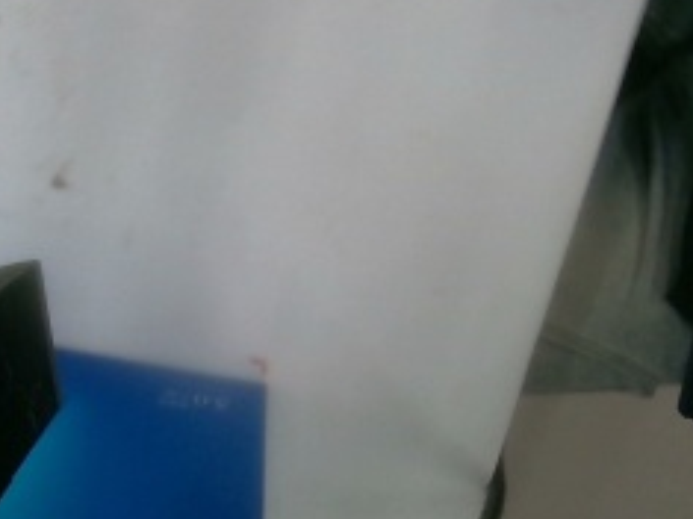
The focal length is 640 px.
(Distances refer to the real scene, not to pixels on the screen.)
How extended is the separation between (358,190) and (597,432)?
1.040m

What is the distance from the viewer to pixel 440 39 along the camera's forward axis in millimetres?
302

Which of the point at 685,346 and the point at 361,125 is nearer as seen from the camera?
the point at 361,125

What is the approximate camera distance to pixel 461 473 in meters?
0.372

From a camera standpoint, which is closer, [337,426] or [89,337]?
[89,337]

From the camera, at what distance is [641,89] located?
0.502 metres

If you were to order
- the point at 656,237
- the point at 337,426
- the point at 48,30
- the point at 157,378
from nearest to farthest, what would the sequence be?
the point at 48,30 → the point at 157,378 → the point at 337,426 → the point at 656,237

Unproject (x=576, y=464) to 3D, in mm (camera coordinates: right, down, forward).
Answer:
(422, 378, 1205)

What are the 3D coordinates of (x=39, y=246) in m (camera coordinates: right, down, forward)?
(-0.151, -0.007, 0.306)

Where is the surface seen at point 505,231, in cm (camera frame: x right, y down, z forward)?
(8.0, -1.4, 33.3)

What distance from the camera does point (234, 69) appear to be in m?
0.294

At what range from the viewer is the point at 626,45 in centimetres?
31.3

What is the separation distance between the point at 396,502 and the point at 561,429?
2.939ft

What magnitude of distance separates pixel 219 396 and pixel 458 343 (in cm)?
12.9

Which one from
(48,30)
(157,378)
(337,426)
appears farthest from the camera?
(337,426)

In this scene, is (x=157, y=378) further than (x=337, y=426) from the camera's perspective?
No

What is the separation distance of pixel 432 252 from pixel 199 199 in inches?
4.73

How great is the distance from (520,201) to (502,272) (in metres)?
0.038

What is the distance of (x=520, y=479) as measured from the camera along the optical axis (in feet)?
3.926

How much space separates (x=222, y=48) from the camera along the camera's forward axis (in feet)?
0.954

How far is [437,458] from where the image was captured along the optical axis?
0.368 metres

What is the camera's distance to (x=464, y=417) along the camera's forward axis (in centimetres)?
36.1

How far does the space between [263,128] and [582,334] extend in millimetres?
279
